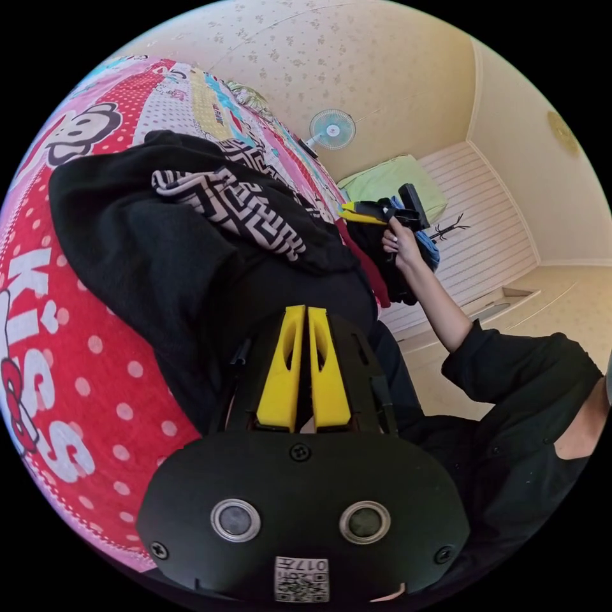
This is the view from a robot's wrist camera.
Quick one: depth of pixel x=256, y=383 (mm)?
Roughly 72 millimetres.
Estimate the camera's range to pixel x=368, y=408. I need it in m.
The depth is 0.064 metres.
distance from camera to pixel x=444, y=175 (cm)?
About 163.4 centimetres from the camera.
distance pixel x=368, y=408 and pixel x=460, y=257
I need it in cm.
273.3 centimetres
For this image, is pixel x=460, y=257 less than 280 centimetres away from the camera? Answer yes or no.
yes
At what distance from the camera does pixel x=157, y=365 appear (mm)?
71 millimetres from the camera.
